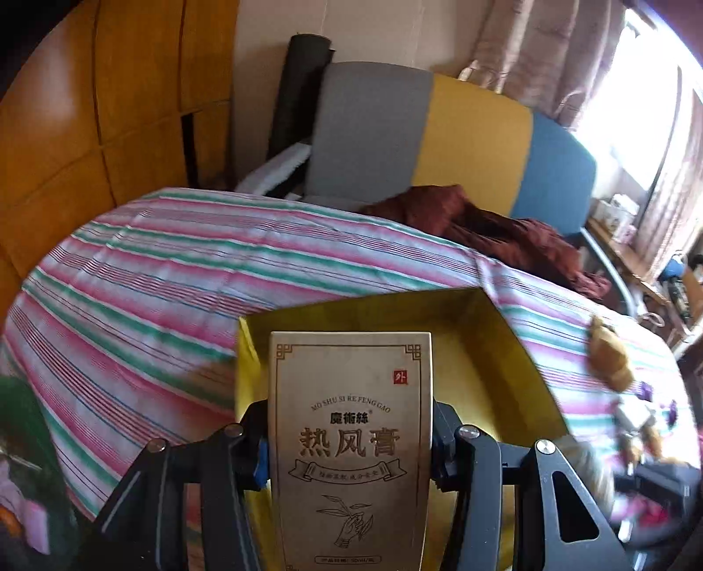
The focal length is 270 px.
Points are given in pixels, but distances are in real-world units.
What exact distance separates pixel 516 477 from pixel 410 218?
0.529 meters

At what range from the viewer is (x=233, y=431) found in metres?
0.075

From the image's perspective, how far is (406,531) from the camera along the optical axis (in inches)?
2.61

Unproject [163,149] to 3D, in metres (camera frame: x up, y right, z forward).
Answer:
(0.555, -0.655, 0.658)

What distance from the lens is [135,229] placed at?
0.396m

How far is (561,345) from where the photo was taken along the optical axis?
329mm

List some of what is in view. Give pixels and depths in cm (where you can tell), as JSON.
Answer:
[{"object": "open gold box", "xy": [505, 352], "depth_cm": 26.6}, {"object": "small brown plush toy", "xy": [609, 356]}, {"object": "wooden wardrobe", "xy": [88, 110]}]

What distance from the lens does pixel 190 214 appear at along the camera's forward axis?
436mm

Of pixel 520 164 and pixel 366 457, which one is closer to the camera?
pixel 366 457

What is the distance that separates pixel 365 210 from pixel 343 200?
405 mm

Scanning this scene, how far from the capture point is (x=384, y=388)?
0.268 feet

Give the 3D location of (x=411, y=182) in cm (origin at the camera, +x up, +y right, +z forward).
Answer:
(43.2, 21.4, 84.8)

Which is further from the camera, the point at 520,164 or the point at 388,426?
the point at 520,164

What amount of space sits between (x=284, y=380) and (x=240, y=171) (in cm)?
143.5

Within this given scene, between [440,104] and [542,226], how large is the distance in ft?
1.715

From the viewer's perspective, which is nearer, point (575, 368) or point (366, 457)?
point (366, 457)

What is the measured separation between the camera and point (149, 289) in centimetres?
30.5

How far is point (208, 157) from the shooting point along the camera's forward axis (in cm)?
91.2
